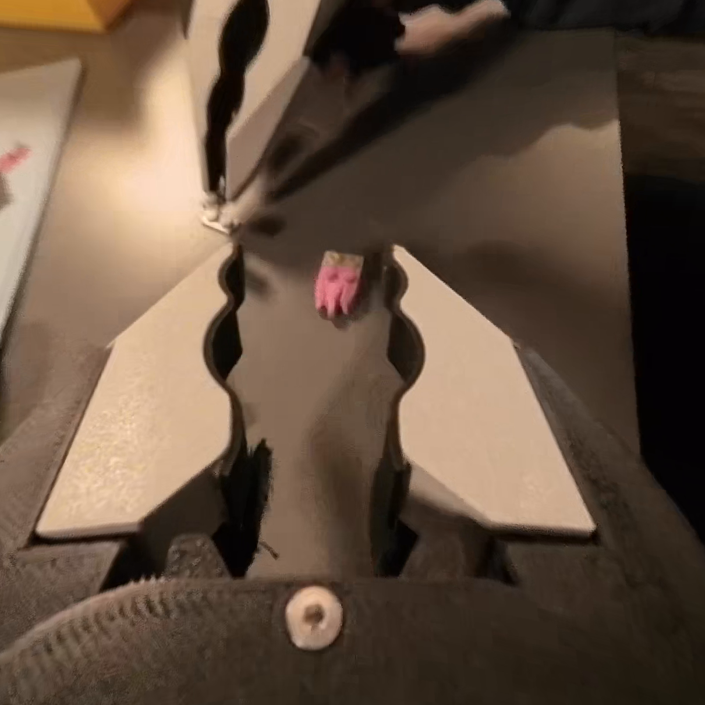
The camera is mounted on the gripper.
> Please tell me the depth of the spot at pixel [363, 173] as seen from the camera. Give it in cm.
21.5 centimeters
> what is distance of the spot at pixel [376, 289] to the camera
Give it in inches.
7.4 inches
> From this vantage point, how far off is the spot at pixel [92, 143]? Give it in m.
0.230 meters
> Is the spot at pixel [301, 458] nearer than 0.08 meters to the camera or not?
no
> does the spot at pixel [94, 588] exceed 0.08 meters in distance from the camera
no
